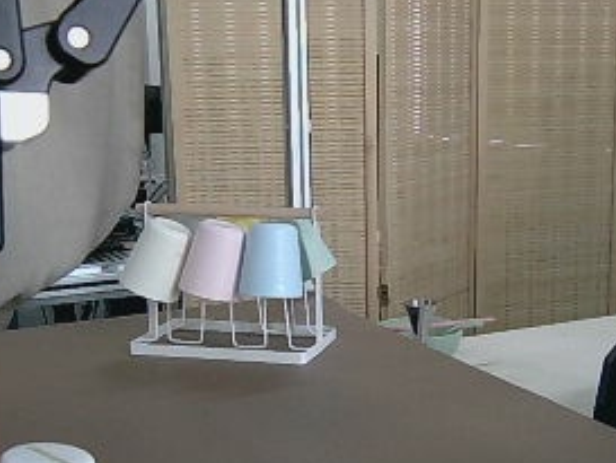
What's the front-to-back distance from the surface at (122, 105) to the surface at (560, 109), relative to the camera? Roughly is fine.
=> 1 ft
Camera-to-surface at (608, 222) range? Roughly is fine.
=> 8 ft
Out of the surface at (129, 396) and the surface at (540, 152), which is closer in?
=> the surface at (129, 396)
The surface at (289, 357) and the surface at (560, 84): which of them is farther from the lens?
=> the surface at (560, 84)
Estimate how far the surface at (560, 109) lies from the surface at (289, 357) in the physical scene. Roughly is fine.
=> 5 ft
